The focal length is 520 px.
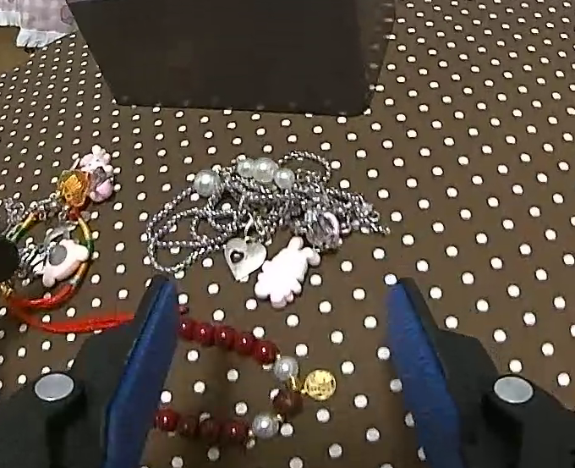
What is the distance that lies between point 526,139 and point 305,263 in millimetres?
105

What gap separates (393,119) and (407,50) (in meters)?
0.05

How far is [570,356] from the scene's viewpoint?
0.469 ft

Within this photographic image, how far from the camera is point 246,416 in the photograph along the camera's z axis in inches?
6.17

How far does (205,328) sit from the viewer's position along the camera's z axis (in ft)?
0.57

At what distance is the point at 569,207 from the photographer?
0.570 feet

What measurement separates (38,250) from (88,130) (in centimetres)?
8.1

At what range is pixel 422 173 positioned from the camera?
19.9cm

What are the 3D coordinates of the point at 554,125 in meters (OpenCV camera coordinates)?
(0.114, -0.043, 0.198)

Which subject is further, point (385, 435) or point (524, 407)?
point (385, 435)

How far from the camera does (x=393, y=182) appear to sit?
0.656ft

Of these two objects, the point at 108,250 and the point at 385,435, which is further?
the point at 108,250

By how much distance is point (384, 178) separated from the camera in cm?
20.2

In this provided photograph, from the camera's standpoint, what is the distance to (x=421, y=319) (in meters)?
0.10

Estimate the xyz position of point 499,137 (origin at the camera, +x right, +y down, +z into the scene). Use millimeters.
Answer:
(88, -38, 201)

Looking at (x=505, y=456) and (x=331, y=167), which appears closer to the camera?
(x=505, y=456)

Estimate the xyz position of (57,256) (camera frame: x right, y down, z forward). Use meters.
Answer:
(-0.097, 0.011, 0.206)

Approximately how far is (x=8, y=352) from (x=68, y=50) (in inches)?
9.12

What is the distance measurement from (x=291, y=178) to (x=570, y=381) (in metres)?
0.12

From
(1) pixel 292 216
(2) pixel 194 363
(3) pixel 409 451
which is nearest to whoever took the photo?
(3) pixel 409 451

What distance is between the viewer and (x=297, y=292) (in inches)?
7.07

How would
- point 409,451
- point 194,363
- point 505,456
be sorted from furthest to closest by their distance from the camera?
point 194,363 > point 409,451 > point 505,456

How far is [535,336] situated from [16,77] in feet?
1.16
